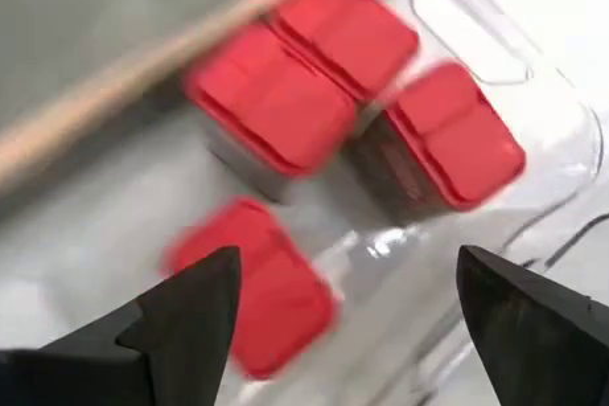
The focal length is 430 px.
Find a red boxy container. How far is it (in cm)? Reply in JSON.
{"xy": [436, 155], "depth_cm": 18.8}
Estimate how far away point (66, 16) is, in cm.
26.3
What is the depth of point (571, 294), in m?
0.076
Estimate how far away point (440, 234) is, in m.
0.274
